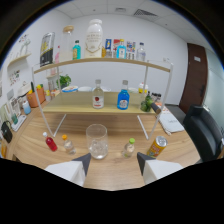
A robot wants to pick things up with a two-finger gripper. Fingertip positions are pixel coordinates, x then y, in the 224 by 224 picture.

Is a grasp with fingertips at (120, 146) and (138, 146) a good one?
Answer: Yes

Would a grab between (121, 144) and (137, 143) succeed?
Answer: Yes

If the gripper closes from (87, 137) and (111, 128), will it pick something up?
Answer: No

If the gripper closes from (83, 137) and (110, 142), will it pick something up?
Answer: Yes

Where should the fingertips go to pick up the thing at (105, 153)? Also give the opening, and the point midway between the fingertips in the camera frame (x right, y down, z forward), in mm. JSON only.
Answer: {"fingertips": [[83, 138], [109, 135]], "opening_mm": 83, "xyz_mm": [-47, 77, 260]}

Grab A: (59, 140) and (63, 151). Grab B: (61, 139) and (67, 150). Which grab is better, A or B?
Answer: B

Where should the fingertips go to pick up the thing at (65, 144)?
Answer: [[59, 142], [75, 143]]

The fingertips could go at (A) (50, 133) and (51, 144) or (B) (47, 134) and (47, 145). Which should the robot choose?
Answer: B

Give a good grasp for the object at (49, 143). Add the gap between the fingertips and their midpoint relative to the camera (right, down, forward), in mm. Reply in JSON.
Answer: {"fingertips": [[41, 142], [54, 137]], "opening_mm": 69, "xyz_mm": [-255, 109, 264]}

